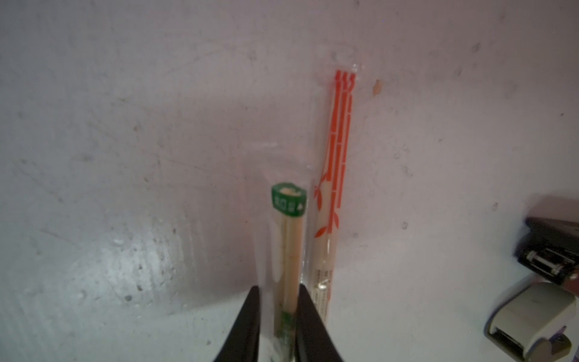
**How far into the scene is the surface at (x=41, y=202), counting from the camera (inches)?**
Around 2.8 inches.

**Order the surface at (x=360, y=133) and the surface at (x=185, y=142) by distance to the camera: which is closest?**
The surface at (x=185, y=142), it seems.

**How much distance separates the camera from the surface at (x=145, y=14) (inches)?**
Roughly 2.7 inches from the viewpoint.

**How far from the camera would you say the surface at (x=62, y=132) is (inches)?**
I'd estimate 2.7 inches.

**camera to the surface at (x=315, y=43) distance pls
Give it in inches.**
Around 3.3 inches.

